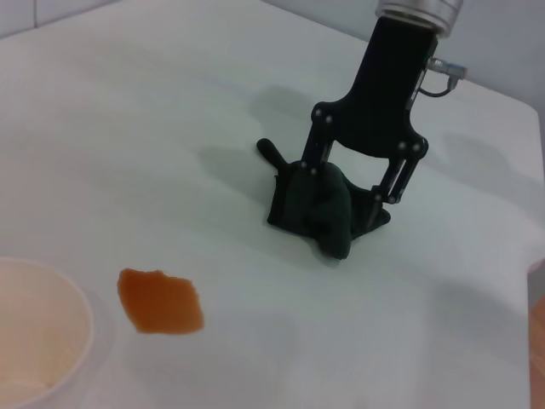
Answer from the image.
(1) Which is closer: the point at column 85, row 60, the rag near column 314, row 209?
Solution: rag near column 314, row 209
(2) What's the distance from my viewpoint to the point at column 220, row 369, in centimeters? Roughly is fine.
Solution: 31
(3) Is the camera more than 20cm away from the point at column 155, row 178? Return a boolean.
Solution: True
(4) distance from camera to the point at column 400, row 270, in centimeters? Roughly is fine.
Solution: 43
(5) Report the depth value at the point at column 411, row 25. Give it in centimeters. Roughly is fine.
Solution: 35
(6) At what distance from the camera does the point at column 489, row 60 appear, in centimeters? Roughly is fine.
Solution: 81
